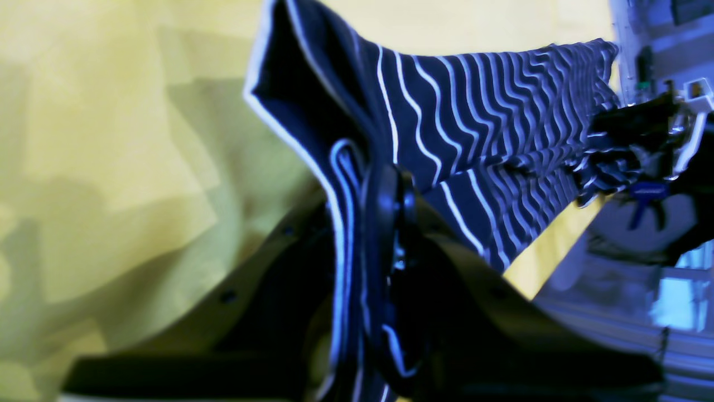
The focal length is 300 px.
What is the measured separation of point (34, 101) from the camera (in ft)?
0.250

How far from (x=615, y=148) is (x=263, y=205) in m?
0.491

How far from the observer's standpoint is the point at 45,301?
79 millimetres

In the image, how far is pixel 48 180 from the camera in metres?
0.078

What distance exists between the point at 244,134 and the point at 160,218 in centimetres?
4.0

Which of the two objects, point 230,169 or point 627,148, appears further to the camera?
point 627,148

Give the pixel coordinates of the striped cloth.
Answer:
[474,140]

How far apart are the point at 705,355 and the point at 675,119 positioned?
27.1 cm

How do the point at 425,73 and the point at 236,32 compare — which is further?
the point at 425,73

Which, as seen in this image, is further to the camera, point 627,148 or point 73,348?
point 627,148

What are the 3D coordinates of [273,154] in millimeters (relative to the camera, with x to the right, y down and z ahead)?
(-35, -19, 118)

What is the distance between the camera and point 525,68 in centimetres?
28.6

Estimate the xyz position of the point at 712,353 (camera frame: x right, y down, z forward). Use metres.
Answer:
(0.333, 0.143, 0.280)

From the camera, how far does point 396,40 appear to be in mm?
184

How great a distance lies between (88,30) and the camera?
0.270 ft

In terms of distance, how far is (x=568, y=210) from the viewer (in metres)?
0.409

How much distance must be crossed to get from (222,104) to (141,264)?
5.8cm

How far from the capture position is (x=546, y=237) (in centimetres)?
36.2
